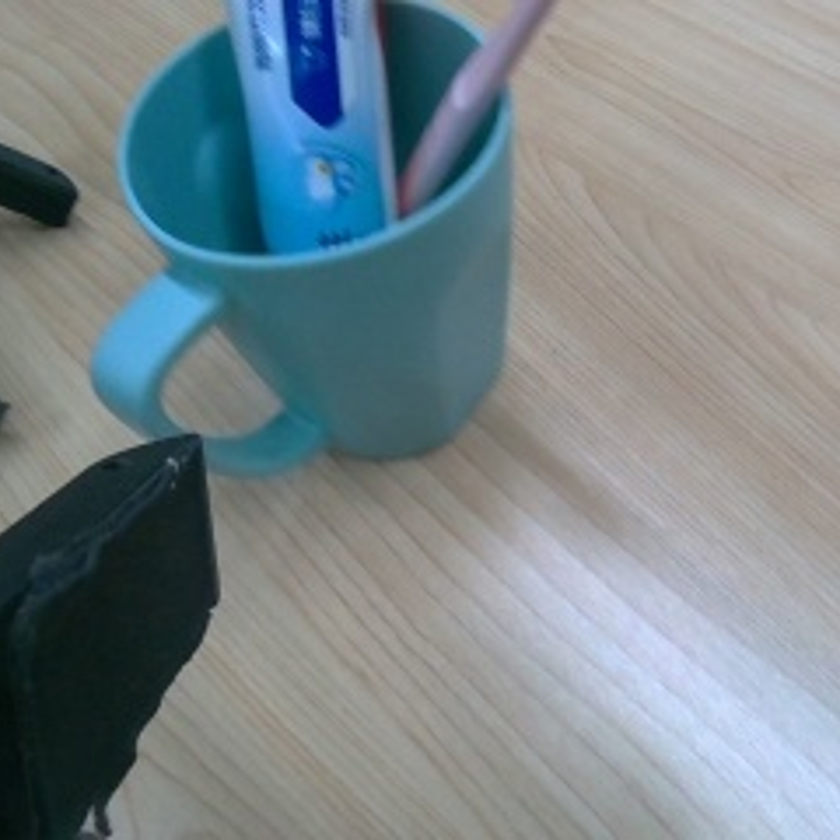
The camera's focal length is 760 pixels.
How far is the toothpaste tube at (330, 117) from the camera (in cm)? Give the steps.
Actual size ≈ 3.1 cm
Edge pixels: (249, 128), (388, 110)
Size in pixels = √((388 - 249)² + (128 - 110)²) = 140 px
Distance from the camera = focal length × actual size / size in pixels = 760 × 3.1 / 140 = 16.8 cm
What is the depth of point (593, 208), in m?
0.280
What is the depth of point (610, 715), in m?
0.195
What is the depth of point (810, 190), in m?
0.277
